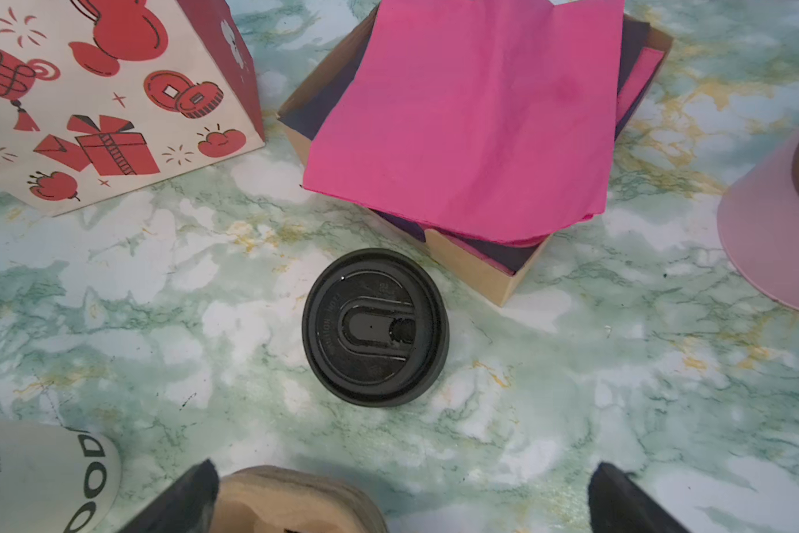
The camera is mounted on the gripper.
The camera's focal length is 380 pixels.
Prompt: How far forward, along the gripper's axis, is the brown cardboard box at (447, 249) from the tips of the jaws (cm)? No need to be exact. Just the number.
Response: 16

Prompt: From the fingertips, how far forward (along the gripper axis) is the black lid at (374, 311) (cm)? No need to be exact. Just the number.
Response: 13

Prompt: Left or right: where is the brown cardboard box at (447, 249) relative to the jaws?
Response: right

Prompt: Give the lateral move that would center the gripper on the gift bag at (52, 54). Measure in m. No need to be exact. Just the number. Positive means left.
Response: 0.21

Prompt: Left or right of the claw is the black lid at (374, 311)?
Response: left

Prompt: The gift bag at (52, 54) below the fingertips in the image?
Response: no

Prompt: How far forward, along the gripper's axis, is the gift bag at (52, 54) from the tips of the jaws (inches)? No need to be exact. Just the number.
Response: 8

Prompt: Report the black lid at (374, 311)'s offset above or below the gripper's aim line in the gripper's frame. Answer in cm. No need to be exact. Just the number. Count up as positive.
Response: -4

